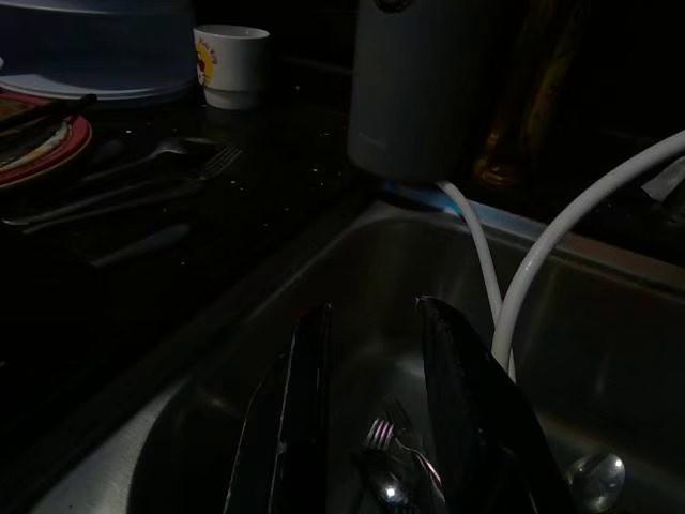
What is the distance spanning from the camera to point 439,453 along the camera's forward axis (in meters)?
0.080

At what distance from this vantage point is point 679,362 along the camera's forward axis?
367 millimetres

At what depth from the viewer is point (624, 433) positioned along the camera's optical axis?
1.368 ft

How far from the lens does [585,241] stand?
382 mm

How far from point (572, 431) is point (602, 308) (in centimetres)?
14.2

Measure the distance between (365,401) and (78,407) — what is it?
0.312m

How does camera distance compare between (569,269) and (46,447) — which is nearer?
(46,447)

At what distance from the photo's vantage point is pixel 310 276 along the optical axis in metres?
0.341

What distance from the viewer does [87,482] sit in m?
0.181

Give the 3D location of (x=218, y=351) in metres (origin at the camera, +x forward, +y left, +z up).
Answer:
(0.259, 0.075, -0.063)

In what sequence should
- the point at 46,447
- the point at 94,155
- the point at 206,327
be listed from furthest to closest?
the point at 94,155 → the point at 206,327 → the point at 46,447

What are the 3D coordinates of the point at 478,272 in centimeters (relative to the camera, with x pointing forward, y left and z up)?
(40.8, -13.0, -2.3)

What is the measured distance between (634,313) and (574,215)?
17.5 cm

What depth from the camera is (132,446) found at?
20.2 cm

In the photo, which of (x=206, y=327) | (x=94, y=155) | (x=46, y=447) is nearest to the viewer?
(x=46, y=447)

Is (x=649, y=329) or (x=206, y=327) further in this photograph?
(x=649, y=329)

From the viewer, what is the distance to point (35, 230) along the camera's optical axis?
273mm

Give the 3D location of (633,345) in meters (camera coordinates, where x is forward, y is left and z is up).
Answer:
(0.380, -0.259, -0.087)

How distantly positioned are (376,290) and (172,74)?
36.4 centimetres

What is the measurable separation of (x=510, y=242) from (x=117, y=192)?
1.103 feet

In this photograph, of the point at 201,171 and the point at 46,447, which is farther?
the point at 201,171

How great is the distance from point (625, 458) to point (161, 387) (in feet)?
1.437

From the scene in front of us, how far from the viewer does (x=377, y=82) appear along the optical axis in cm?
36.2
